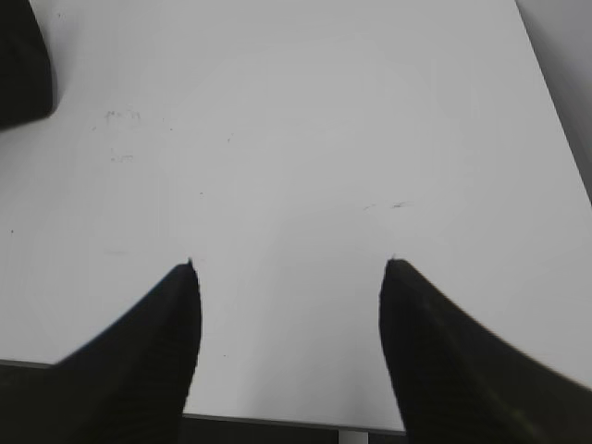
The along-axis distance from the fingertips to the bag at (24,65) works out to 31.7 centimetres.
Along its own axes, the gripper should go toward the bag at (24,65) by 22.6 centimetres left and 2.0 centimetres up.
